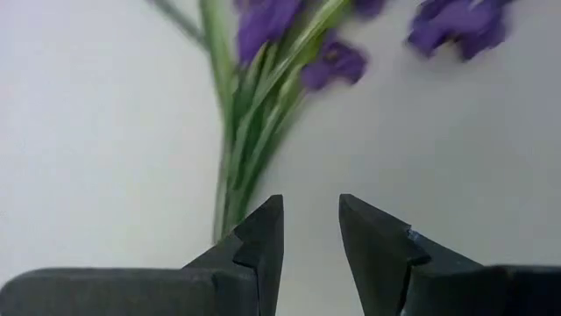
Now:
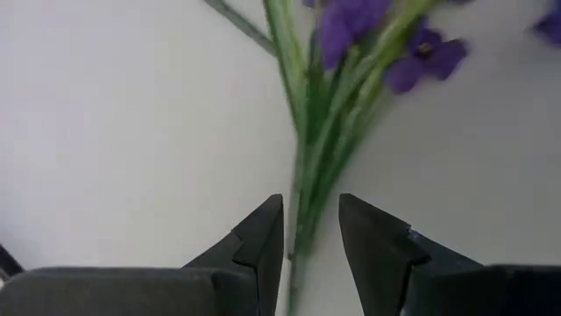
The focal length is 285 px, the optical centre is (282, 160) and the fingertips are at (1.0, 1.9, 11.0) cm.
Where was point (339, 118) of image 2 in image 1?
[261, 114]
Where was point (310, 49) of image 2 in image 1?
[237, 48]
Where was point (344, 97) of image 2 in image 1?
[265, 93]
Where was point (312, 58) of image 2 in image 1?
[238, 58]
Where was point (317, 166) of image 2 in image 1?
[242, 157]
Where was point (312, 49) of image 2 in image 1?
[238, 48]
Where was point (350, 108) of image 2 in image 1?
[272, 105]
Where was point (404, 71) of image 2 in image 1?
[315, 74]
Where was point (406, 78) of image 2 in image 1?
[316, 81]
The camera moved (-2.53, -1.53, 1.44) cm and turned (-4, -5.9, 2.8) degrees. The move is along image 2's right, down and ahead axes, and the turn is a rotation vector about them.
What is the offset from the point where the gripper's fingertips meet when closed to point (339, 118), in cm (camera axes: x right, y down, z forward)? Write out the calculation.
In image 1: (261, 114)
Lens distortion: small
With the camera's turn undone = (261, 114) rotated by (4, 5.9, -2.8) degrees = (288, 94)
Parallax in x = 288 - 339 = -51 px
Pixels from centre = 288 - 282 = 6 px
Depth = (focal length * move right - pixels from centre * move ahead) / parallax = (285 * (-2.53) - 6 * 1.44) / (-51) = (-721.05 - 8.64) / (-51) = -729.69 / (-51) = 14.3 cm
Right of the camera = (x - centre x) * depth / focal length = (339 - 282) * 14.3 / 285 = 2.9 cm
Down from the camera = (y - centre y) * depth / focal length = (118 - 160) * 14.3 / 285 = -2.1 cm
From the fingertips = (right, down, depth) - fingertips = (2.9, -2.1, 14.3) - (1.0, 1.9, 11.0) = (1.9, -4.0, 3.3) cm
If I closed now, would that point be between the fingertips? no
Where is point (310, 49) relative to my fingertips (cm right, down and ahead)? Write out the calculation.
In image 1: (237, 48)
Lens distortion: small
With the camera's turn undone = (237, 48) rotated by (4, 5.9, -2.8) degrees = (260, 28)
Parallax in x = 260 - 310 = -50 px
Pixels from centre = 260 - 282 = -22 px
Depth = (focal length * move right - pixels from centre * move ahead) / parallax = (285 * (-2.53) - (-22) * 1.44) / (-50) = (-721.05 - (-31.68)) / (-50) = -689.37 / (-50) = 13.8 cm
Right of the camera = (x - centre x) * depth / focal length = (310 - 282) * 13.8 / 285 = 1.4 cm
Down from the camera = (y - centre y) * depth / focal length = (49 - 160) * 13.8 / 285 = -5.4 cm
From the fingertips = (right, down, depth) - fingertips = (1.4, -5.4, 13.8) - (1.0, 1.9, 11.0) = (0.4, -7.3, 2.8) cm
If I closed now, would that point be between the fingertips? no
